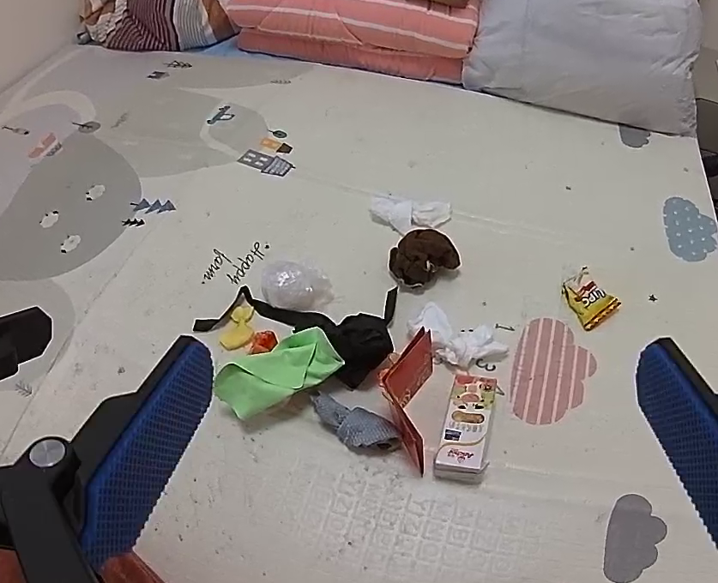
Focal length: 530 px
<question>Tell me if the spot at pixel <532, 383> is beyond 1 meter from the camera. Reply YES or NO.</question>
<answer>NO</answer>
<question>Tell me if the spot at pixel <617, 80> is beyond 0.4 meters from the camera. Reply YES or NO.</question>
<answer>YES</answer>
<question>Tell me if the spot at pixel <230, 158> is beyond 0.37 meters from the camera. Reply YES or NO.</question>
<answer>YES</answer>
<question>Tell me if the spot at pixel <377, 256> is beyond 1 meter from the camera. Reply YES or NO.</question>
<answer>NO</answer>
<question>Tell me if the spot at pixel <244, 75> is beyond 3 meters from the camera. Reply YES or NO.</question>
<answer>NO</answer>
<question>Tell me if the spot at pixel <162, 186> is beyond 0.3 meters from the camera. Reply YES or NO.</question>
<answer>YES</answer>
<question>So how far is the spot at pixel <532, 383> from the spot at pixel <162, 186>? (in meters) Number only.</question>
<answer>0.675</answer>
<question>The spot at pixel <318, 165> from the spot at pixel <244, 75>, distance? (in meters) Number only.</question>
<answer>0.410</answer>
